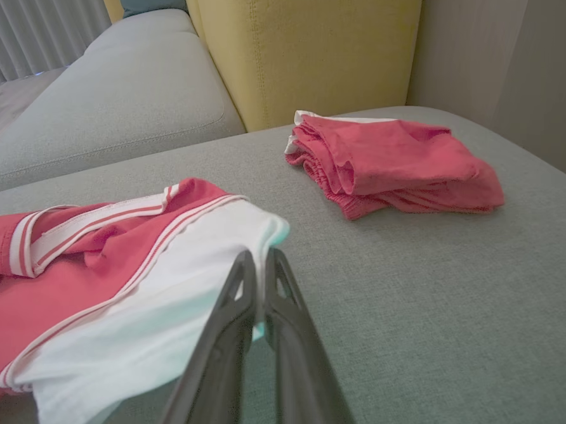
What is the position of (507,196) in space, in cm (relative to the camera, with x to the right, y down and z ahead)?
(20.8, -1.4, 30.5)

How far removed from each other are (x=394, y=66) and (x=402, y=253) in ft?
1.506

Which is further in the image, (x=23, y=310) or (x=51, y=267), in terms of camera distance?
(x=51, y=267)

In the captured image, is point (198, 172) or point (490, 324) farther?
point (198, 172)

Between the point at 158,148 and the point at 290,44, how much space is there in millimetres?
302

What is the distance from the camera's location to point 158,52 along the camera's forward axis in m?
1.047

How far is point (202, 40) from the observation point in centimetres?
138.0

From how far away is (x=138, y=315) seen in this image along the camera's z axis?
0.404 ft

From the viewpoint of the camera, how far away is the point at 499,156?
0.369 meters

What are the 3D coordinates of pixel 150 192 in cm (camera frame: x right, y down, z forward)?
(-14.9, -2.2, 34.0)

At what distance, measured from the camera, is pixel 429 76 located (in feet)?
1.961

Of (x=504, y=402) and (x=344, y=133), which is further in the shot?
(x=344, y=133)

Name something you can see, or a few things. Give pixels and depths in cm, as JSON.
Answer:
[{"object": "yellow backrest", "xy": [307, 45], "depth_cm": 52.5}]

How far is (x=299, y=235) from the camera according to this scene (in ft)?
0.890

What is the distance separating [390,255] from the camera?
25.2 cm

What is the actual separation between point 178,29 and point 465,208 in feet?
5.383

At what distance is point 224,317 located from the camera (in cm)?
7.5
